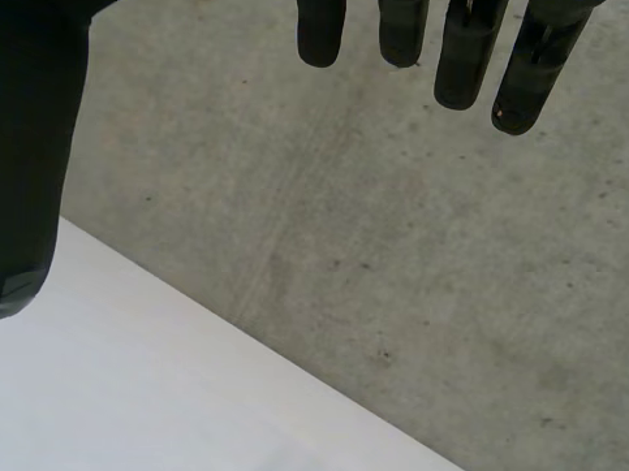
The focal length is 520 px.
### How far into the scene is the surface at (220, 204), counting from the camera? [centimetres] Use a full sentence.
Relative to the camera, the surface at (220, 204) sits at a depth of 74.1 cm.

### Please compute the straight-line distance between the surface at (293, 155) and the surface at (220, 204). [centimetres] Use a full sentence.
The surface at (293, 155) and the surface at (220, 204) are 13.1 cm apart.

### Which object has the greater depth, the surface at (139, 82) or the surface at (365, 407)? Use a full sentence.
Between the surface at (365, 407) and the surface at (139, 82), the one that lies farther from the camera is the surface at (139, 82).

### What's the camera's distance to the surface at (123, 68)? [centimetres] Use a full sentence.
The camera sees the surface at (123, 68) at a depth of 79.1 cm.

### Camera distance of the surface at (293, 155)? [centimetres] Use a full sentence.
The surface at (293, 155) has a depth from the camera of 70.3 cm.

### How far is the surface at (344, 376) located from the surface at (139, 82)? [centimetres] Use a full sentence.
As the crow flies, the surface at (344, 376) to the surface at (139, 82) is 53.2 cm.

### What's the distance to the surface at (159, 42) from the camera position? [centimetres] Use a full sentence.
Seen from the camera, the surface at (159, 42) lies at a depth of 76.9 cm.

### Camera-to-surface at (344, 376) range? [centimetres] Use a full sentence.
Looking through the camera, the surface at (344, 376) is about 68.5 cm away.

